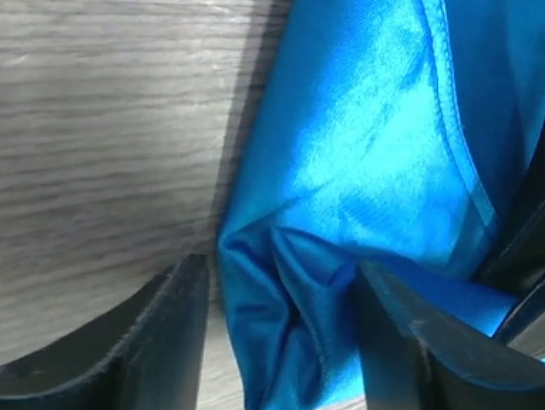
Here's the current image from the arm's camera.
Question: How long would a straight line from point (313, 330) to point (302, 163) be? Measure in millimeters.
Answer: 45 millimeters.

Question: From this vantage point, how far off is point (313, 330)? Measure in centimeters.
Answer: 14.9 centimeters.

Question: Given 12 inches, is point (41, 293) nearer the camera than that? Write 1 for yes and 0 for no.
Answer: 1

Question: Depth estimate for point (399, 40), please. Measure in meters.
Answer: 0.152 meters.

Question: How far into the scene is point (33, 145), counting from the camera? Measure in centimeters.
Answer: 12.3 centimeters.

